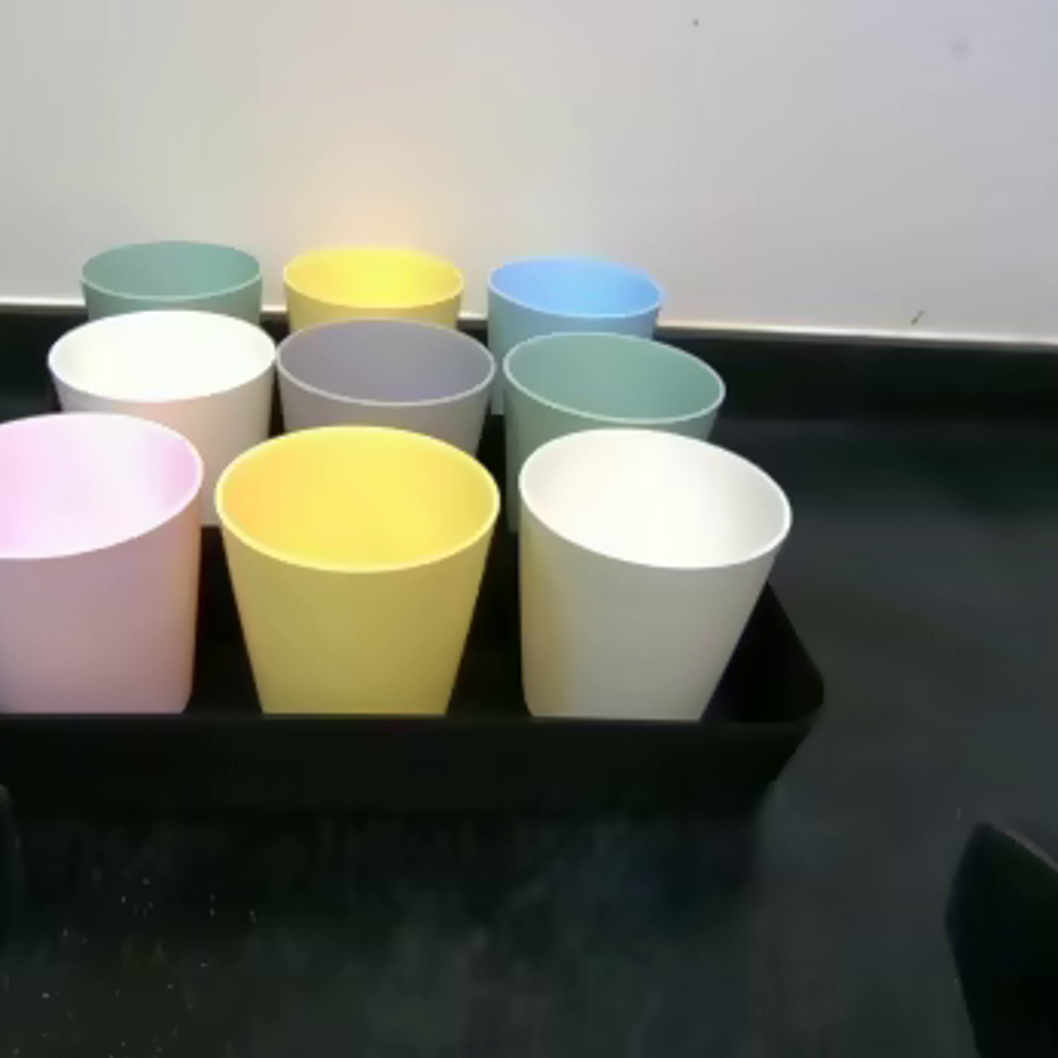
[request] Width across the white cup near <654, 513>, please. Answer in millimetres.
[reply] 64 mm
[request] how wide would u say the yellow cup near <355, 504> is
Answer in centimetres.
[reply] 6.5 cm
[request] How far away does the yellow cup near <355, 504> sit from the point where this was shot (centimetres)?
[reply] 29.5 cm
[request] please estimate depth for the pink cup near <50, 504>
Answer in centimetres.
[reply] 29.1 cm
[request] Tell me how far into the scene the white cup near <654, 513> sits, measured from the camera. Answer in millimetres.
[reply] 304 mm
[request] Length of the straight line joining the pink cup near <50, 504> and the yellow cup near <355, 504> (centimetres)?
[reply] 9.0 cm
